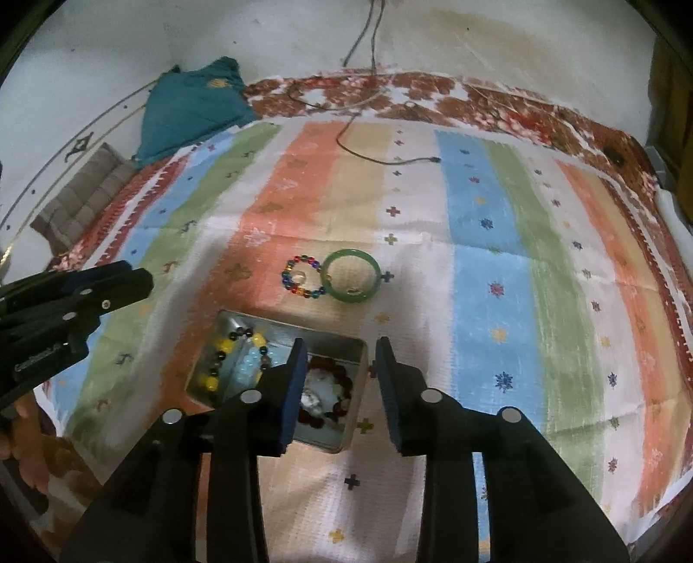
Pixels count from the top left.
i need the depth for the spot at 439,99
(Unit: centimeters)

62.4 centimeters.

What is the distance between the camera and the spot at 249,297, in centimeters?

31.2 centimeters.

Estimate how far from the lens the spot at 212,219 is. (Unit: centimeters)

39.8 centimeters.

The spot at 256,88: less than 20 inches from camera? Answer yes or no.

No.

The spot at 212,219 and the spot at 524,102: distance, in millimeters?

972 millimeters.

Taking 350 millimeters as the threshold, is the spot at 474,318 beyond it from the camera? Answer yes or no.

No.

